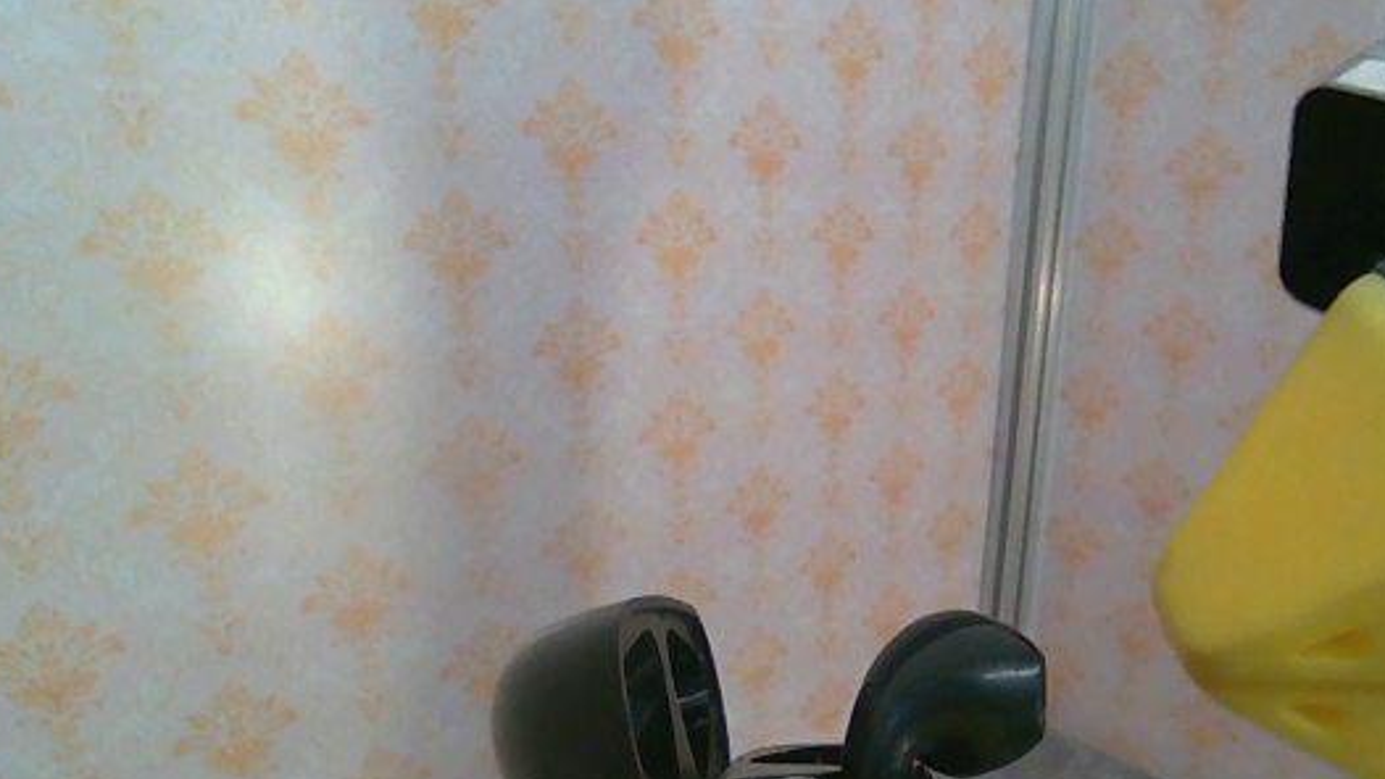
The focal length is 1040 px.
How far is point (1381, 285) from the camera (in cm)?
10.1
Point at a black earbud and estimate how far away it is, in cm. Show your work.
Pixel: (949, 701)
Endpoints: (852, 716), (1045, 675)
Span in the image = √((1045 − 852)² + (716 − 675)²) = 197 px
Real span ≈ 1.8 cm
Depth = focal length × real span / span in the image = 1040 × 1.8 / 197 = 9.5 cm
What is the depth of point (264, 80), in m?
0.477
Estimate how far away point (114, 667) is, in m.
0.498
